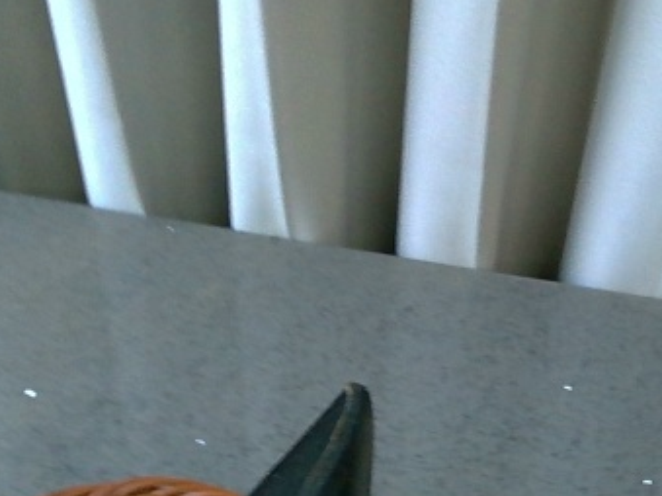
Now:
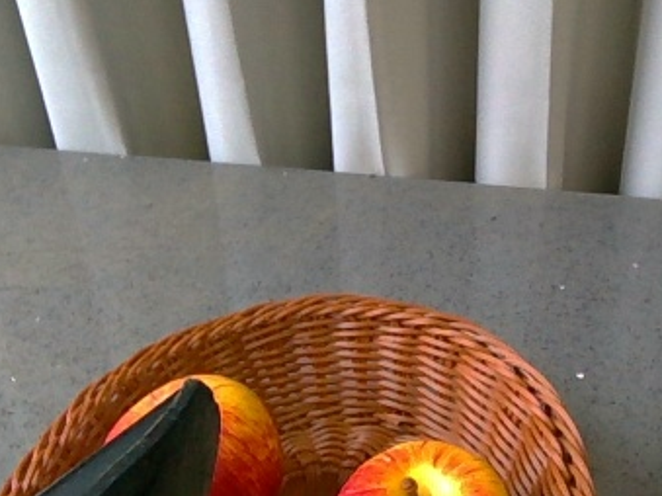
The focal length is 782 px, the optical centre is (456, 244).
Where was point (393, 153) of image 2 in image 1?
[299, 215]
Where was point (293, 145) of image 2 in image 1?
[186, 192]
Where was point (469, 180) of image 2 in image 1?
[388, 251]
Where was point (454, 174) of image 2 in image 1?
[371, 239]
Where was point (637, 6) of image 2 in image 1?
[594, 73]
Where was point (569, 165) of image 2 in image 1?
[503, 244]
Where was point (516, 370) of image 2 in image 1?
out of view
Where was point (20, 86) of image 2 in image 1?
out of view
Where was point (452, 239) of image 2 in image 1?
[355, 336]
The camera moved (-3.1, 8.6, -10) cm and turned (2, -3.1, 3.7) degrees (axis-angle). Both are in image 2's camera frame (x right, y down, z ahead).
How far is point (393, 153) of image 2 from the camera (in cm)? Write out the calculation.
In image 1: (299, 215)
Lens distortion: small
Corrected for the turn = (299, 215) rotated by (-2, 3.1, -3.7) degrees = (342, 251)
Parallax in y = 251 - 153 = 98 px
Pixels from centre = 251 - 244 = 7 px
Depth = (focal length * move down - pixels from centre * move ahead) / parallax = (782 * 8.6 - 7 * (-10)) / 98 = (6725.2 - (-70)) / 98 = 6795.2 / 98 = 69.3 cm
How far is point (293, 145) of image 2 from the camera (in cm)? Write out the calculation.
In image 1: (186, 192)
Lens distortion: small
Corrected for the turn = (186, 192) rotated by (-2, 3.1, -3.7) degrees = (231, 236)
Parallax in y = 236 - 145 = 91 px
Pixels from centre = 236 - 244 = -8 px
Depth = (focal length * move down - pixels from centre * move ahead) / parallax = (782 * 8.6 - (-8) * (-10)) / 91 = (6725.2 - 80) / 91 = 6645.2 / 91 = 73.0 cm
